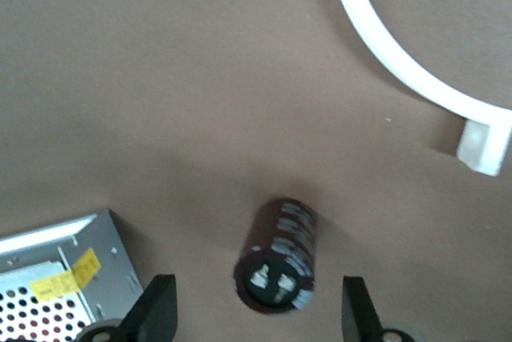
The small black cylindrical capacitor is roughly 28 millimetres across.
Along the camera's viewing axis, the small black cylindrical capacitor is 154 millimetres out.
